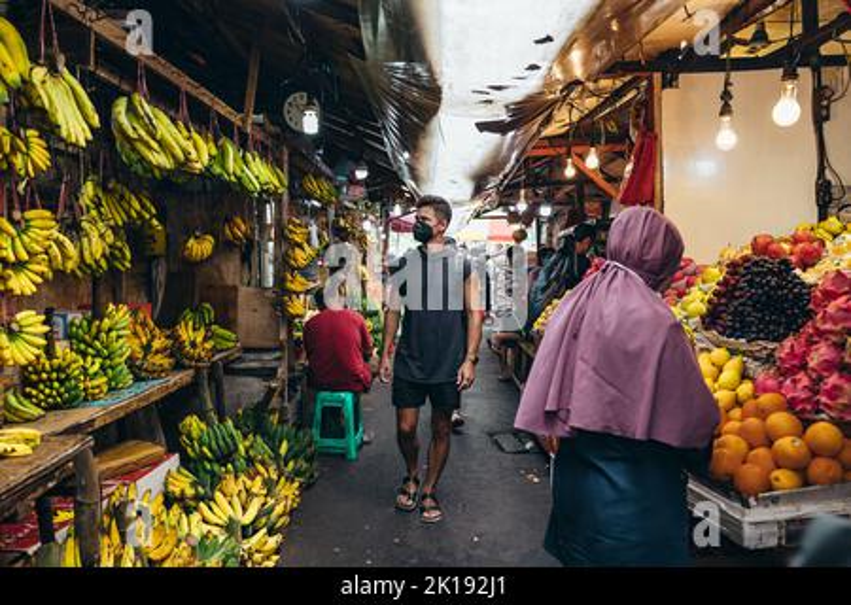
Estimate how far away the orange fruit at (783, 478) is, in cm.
239.1
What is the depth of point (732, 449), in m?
2.533
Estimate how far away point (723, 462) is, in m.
2.490
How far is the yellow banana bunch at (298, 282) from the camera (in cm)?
597.9
